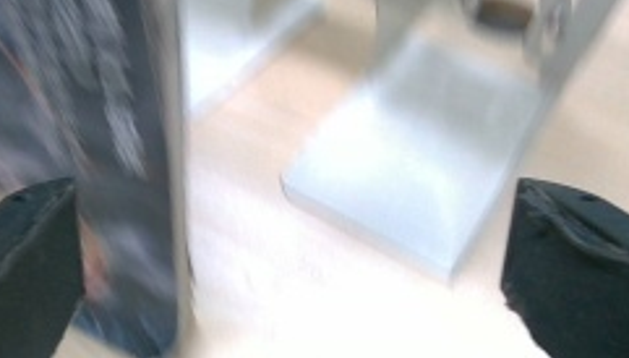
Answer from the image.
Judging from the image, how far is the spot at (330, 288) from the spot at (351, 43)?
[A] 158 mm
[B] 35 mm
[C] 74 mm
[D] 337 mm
[A] 158 mm

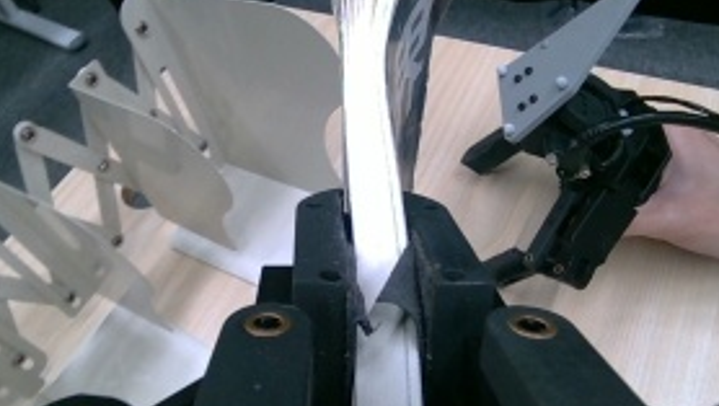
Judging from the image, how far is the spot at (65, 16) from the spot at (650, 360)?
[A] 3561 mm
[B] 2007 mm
[B] 2007 mm

